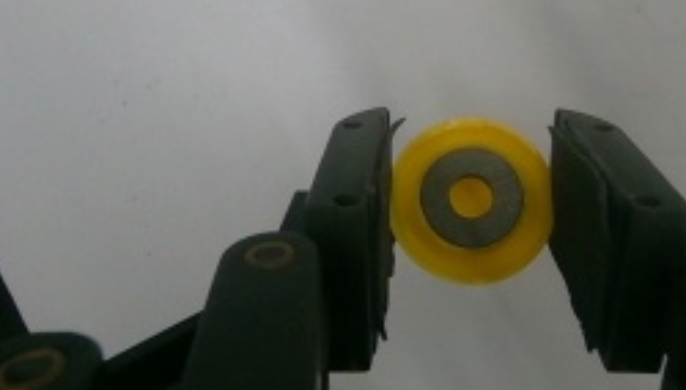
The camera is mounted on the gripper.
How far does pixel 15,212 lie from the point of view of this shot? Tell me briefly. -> Pixel 15,212 has a depth from the camera of 17.3 centimetres.
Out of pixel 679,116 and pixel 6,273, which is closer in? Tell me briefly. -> Measured from the camera, the closer of pixel 679,116 and pixel 6,273 is pixel 679,116.
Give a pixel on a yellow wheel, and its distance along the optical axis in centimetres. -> 473,199, 8.6 centimetres
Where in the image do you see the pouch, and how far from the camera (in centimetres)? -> I can't see the pouch here.
